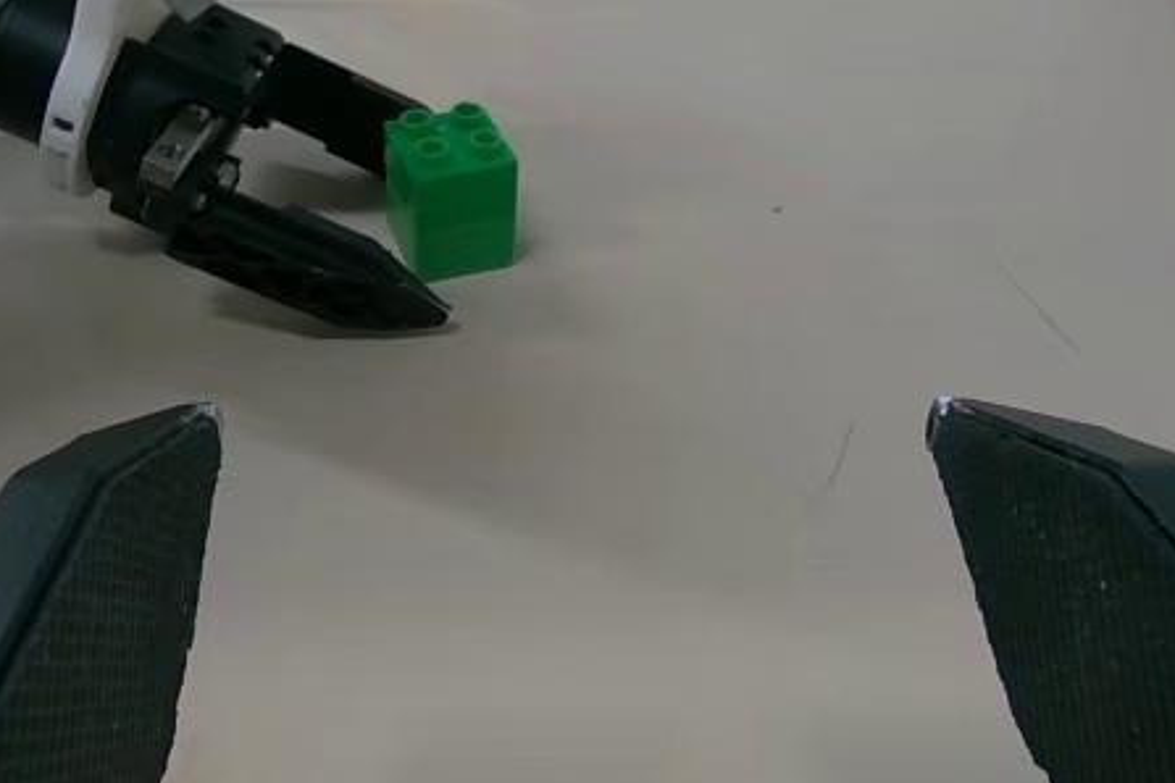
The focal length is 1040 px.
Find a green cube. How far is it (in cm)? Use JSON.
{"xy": [453, 169], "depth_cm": 28.3}
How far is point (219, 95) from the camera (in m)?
0.271
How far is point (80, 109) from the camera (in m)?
0.262
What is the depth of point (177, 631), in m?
0.088
